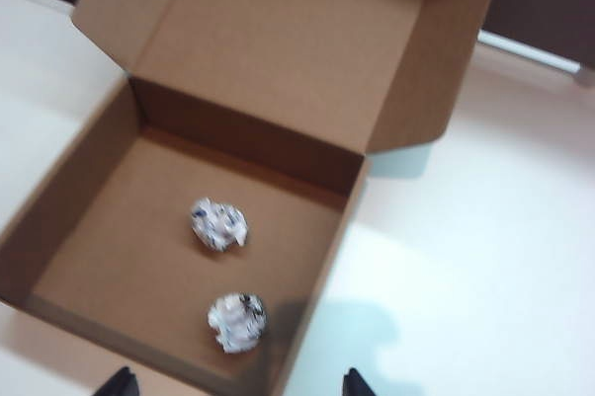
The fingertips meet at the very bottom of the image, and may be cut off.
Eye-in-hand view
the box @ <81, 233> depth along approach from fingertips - 8.9 inches
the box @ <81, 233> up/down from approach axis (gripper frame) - down by 4.7 inches
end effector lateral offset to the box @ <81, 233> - left by 6.1 inches
